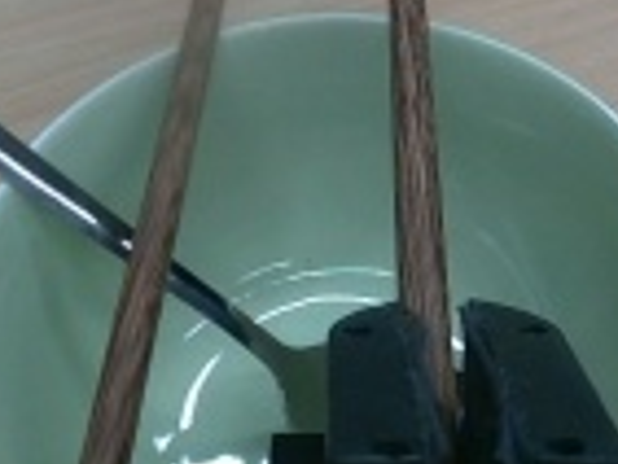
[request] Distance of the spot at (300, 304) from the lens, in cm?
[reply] About 20.9 cm
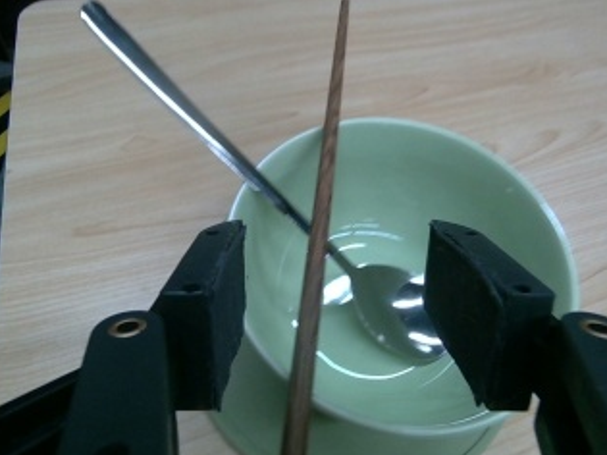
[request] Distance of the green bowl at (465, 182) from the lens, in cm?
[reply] About 17.9 cm
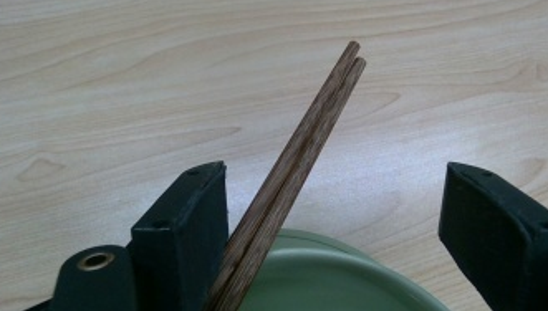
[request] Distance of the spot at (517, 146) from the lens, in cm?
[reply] About 20.1 cm
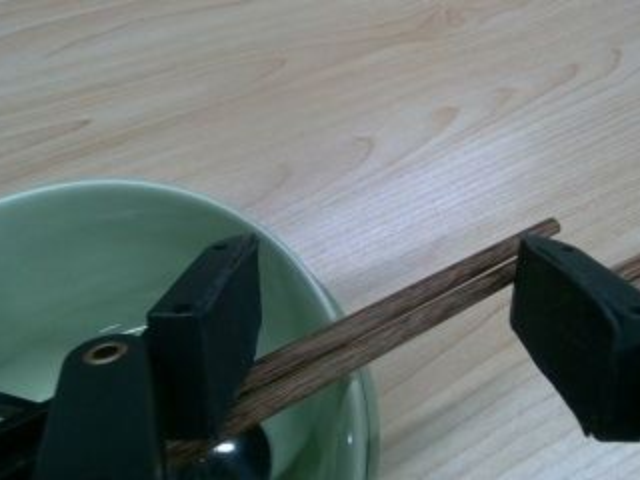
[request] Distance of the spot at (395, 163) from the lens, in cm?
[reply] About 20.3 cm
